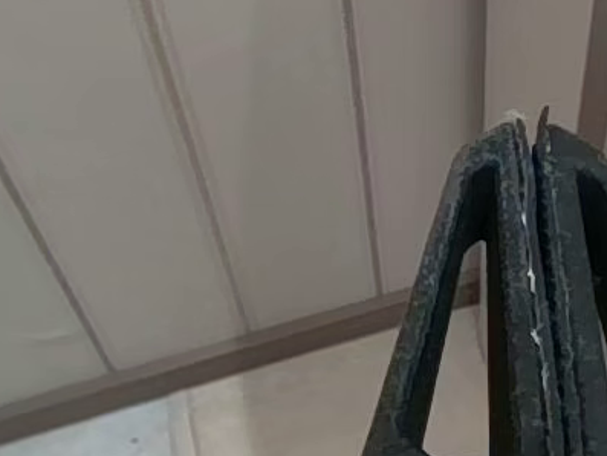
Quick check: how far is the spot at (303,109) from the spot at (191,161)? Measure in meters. 0.091
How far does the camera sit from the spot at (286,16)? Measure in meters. 0.669
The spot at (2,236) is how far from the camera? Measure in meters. 0.762
